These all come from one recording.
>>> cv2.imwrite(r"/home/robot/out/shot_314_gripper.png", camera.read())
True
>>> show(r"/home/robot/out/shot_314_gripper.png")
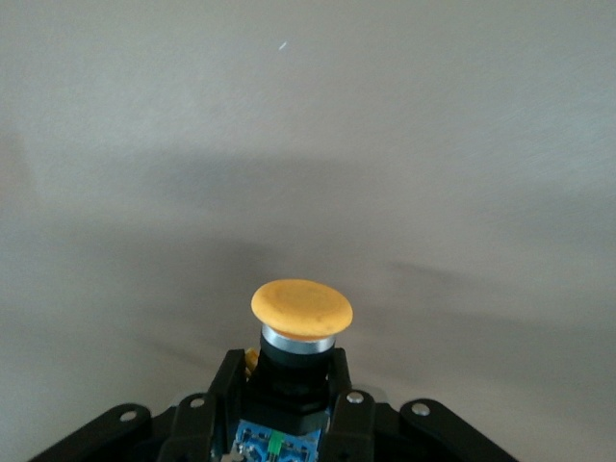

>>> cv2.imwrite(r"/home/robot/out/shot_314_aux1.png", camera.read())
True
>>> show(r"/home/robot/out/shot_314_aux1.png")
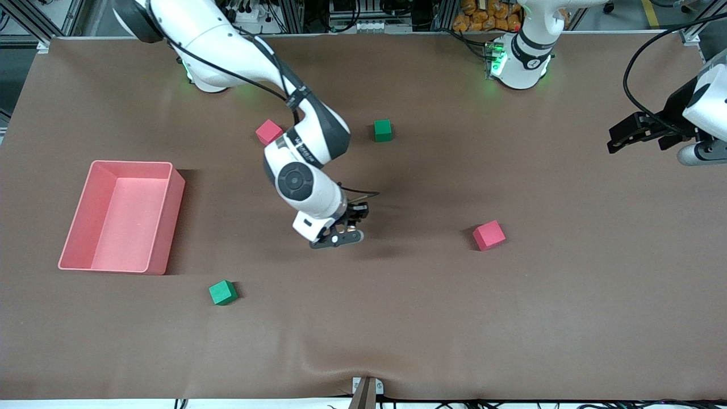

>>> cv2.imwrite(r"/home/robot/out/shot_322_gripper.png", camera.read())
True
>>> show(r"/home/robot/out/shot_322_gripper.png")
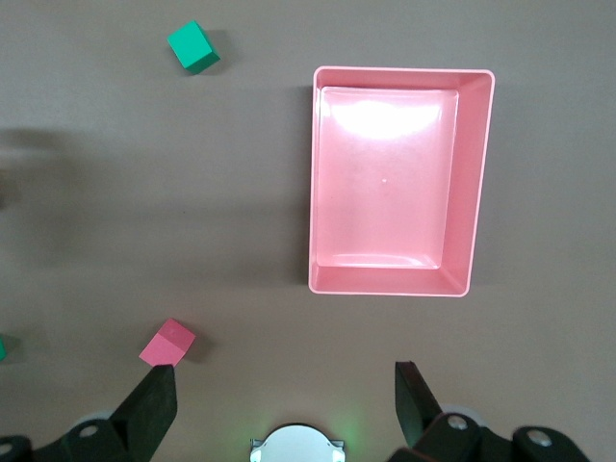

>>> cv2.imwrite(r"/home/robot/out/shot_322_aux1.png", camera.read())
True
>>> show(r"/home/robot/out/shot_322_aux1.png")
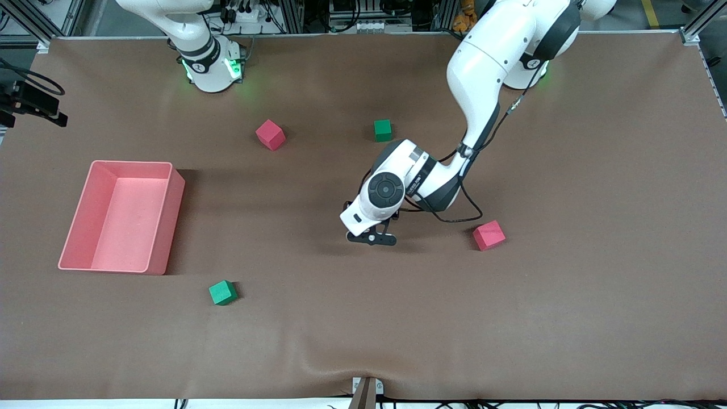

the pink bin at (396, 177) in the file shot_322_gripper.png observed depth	61.9 centimeters
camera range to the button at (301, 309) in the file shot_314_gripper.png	14.3 centimeters
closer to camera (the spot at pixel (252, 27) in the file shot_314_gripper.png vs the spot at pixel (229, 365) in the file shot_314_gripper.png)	the spot at pixel (229, 365) in the file shot_314_gripper.png
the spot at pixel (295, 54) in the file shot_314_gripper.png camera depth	21.6 centimeters
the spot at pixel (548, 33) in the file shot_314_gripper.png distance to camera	18.9 centimeters
